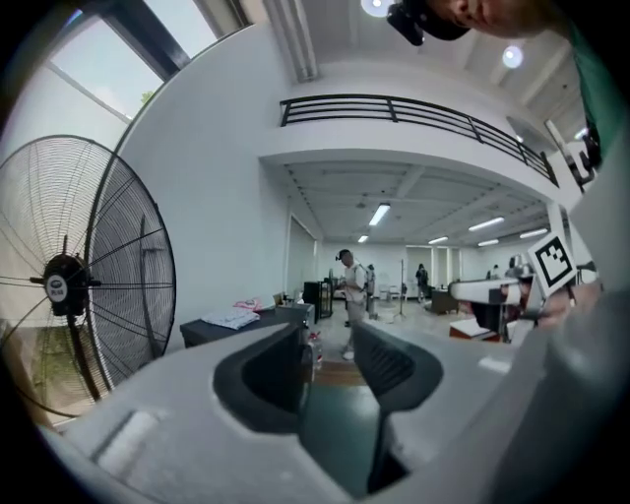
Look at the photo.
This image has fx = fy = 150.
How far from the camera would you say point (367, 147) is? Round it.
52 in.
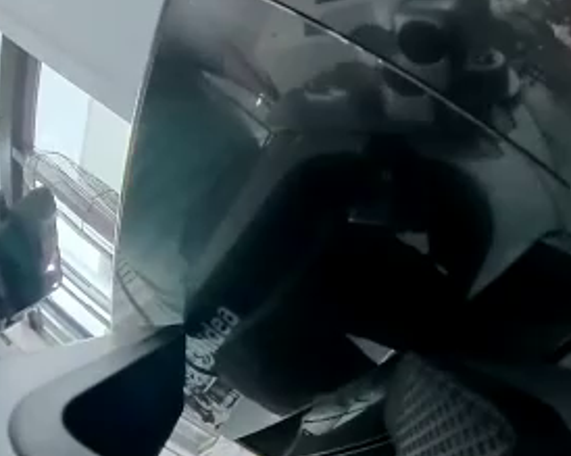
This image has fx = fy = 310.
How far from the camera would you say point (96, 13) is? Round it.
32 in.
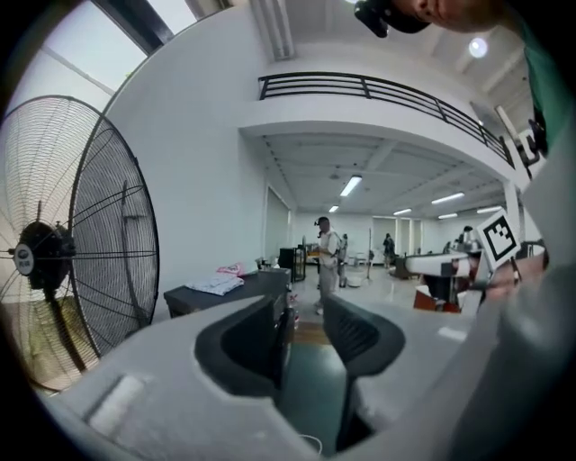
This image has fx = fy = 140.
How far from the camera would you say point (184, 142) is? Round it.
29 in.
